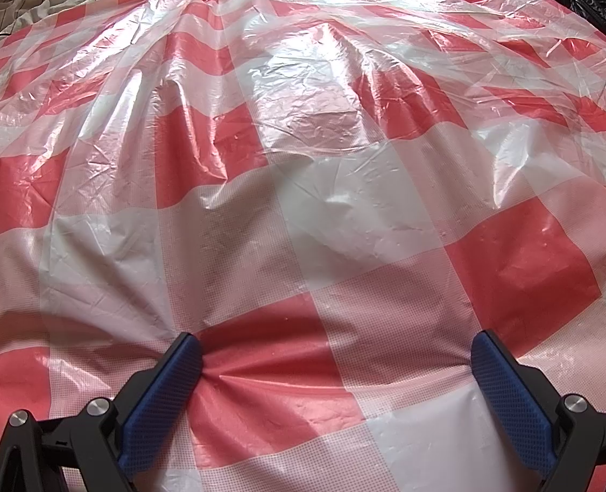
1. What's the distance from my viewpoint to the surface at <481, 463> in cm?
6.8 centimeters
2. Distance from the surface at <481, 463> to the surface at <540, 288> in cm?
6.9 centimeters
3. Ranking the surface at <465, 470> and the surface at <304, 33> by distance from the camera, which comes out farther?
the surface at <304, 33>
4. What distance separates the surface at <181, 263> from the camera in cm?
12.0 centimeters
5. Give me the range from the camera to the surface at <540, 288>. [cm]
10.1 centimeters
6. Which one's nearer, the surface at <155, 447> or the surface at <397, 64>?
the surface at <155, 447>
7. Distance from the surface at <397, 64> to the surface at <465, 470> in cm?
21.3 centimeters
